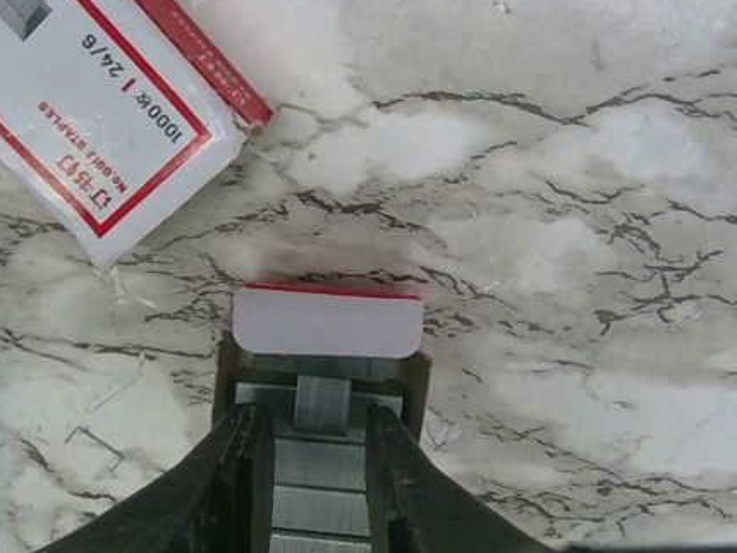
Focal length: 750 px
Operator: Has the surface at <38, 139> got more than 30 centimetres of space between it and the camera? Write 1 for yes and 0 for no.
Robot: 0
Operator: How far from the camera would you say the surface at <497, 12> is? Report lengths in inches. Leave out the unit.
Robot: 5.1
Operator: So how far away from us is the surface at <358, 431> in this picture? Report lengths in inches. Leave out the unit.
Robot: 6.1
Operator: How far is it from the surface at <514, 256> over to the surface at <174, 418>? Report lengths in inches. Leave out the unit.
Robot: 3.2
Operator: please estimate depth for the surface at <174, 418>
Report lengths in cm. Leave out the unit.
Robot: 16.1
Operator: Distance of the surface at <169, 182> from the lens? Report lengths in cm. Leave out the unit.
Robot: 12.2
